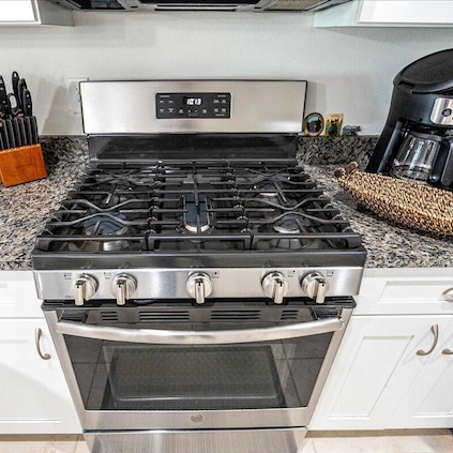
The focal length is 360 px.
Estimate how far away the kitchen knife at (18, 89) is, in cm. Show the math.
Edge pixels: (15, 71), (19, 112)
Physical size across the line of sight ~ 12.3 cm
Size in pixels = sqrt((19 - 15)**2 + (112 - 71)**2) = 41 px
Distance from the camera = focal length * physical size / size in pixels = 360 * 12.3 / 41 = 108.0 cm
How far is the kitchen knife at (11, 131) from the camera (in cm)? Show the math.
Edge pixels: (10, 119), (12, 148)
Physical size across the line of sight ~ 8.5 cm
Size in pixels = sqrt((12 - 10)**2 + (148 - 119)**2) = 29 px
Distance from the camera = focal length * physical size / size in pixels = 360 * 8.5 / 29 = 105.5 cm
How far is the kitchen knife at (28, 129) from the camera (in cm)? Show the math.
Edge pixels: (26, 116), (31, 144)
Physical size across the line of sight ~ 8.5 cm
Size in pixels = sqrt((31 - 26)**2 + (144 - 116)**2) = 28 px
Distance from the camera = focal length * physical size / size in pixels = 360 * 8.5 / 28 = 109.3 cm
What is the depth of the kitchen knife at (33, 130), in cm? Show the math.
Edge pixels: (31, 115), (36, 144)
Physical size across the line of sight ~ 8.7 cm
Size in pixels = sqrt((36 - 31)**2 + (144 - 115)**2) = 29 px
Distance from the camera = focal length * physical size / size in pixels = 360 * 8.7 / 29 = 108.0 cm
